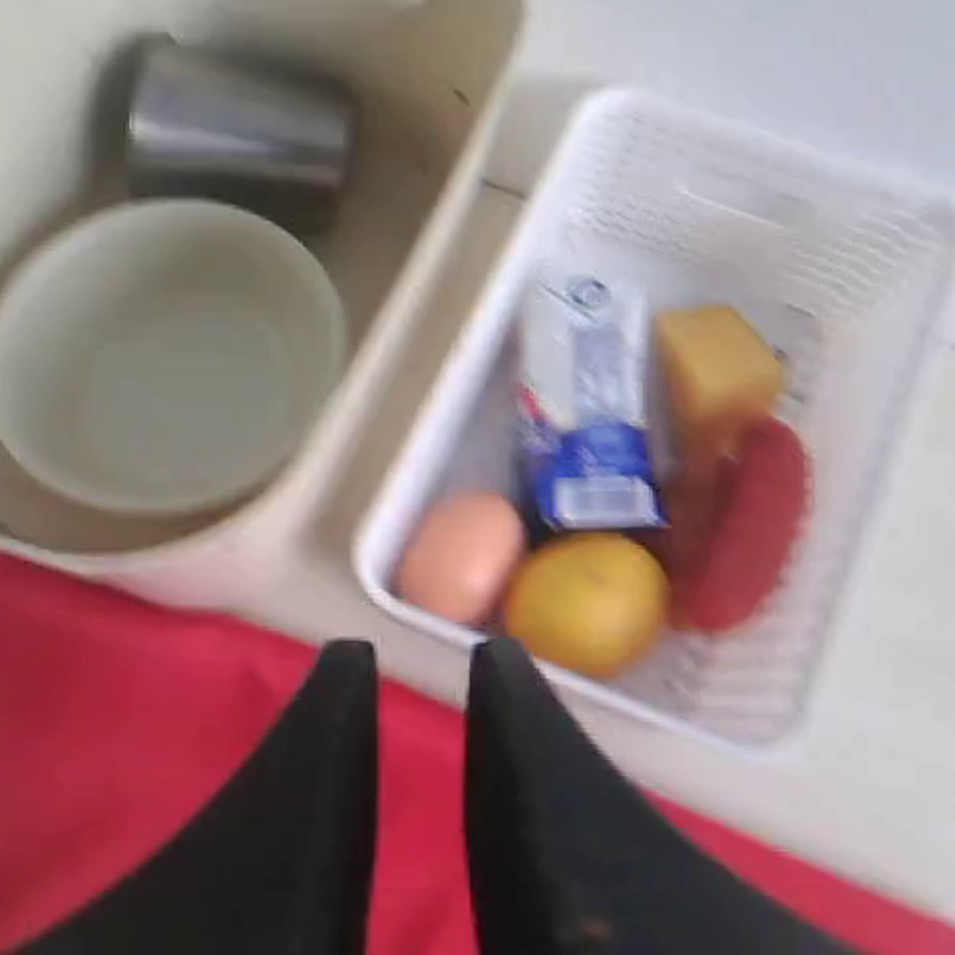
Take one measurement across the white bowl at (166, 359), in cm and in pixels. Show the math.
True size ~ 12.9 cm
Edge pixels: (72, 499), (246, 211)
Apparent size = sqrt((246 - 72)**2 + (499 - 211)**2) = 336 px
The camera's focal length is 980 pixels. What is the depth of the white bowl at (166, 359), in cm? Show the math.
Depth = focal length * true size / apparent size = 980 * 12.9 / 336 = 37.6 cm
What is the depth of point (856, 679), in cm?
37.8
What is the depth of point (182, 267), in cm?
40.9
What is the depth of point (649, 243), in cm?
41.8
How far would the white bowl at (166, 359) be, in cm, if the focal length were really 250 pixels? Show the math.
Depth = focal length * true size / apparent size = 250 * 12.9 / 336 = 9.6 cm
